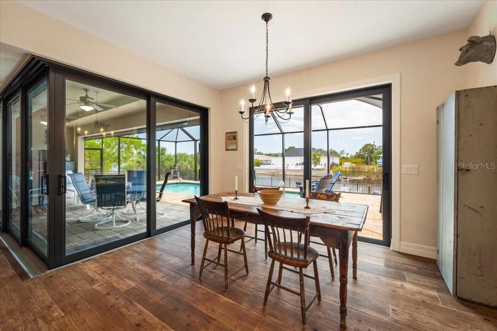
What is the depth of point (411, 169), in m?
2.795
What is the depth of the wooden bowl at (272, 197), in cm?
228.3
